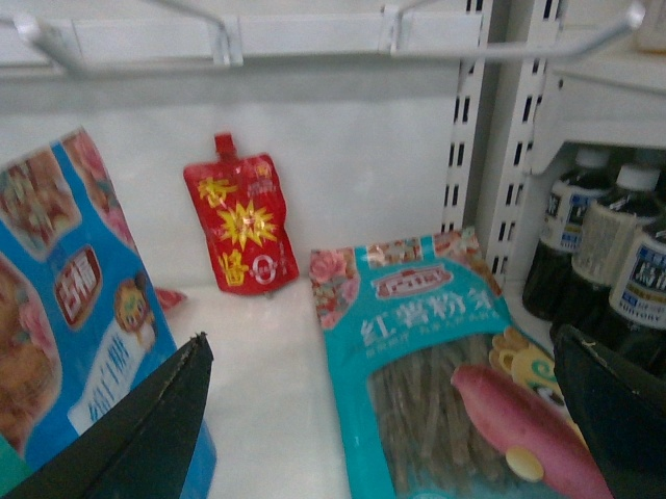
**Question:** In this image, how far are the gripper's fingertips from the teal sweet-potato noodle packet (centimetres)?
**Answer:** About 23.6 cm

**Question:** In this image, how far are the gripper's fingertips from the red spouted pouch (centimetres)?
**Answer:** About 37.2 cm

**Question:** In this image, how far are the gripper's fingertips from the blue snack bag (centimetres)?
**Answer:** About 15.3 cm

